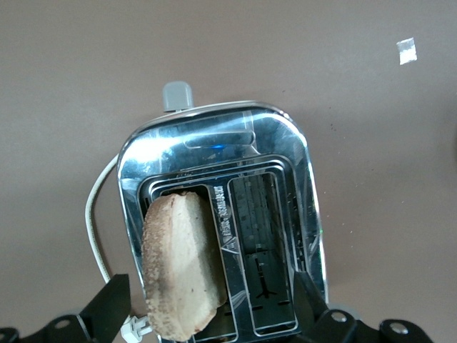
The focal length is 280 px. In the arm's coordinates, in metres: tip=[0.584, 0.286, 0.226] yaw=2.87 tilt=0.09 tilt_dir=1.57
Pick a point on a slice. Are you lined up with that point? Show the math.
Slice: pixel (183, 271)
Spot straight below the gripper: (215, 241)
Offset right in the image ≈ -0.021 m
Offset up in the image ≈ -0.006 m
Image right, in the arm's axes = (cos(yaw), sin(yaw)) = (cos(2.87), sin(2.87)) = (-0.963, 0.268)
Image up, in the arm's axes = (-sin(yaw), cos(yaw)) = (-0.268, -0.963)
Move = offset right × image right + offset up × image up = -0.021 × (-0.963, 0.268) + (-0.006) × (-0.268, -0.963) = (0.022, 0.000) m
Target = tip + move = (0.584, 0.286) + (0.022, 0.000) = (0.606, 0.286) m
Length of the move = √(0.022² + 0.000²) = 0.022 m
Lined up (within 0.02 m)? 0.022 ≥ 0.02, so no
